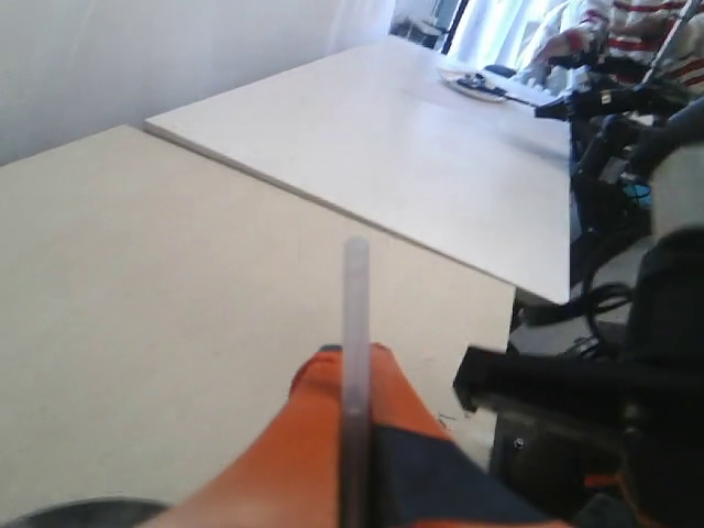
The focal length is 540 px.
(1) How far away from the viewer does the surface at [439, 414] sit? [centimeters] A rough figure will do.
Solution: 56 centimeters
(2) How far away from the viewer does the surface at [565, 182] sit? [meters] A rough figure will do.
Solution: 1.27 meters
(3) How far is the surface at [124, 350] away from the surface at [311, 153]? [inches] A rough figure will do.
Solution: 23 inches
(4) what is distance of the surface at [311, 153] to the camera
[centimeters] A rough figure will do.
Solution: 100 centimeters
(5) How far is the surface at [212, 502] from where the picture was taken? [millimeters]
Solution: 62 millimeters
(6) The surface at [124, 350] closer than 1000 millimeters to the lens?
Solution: yes
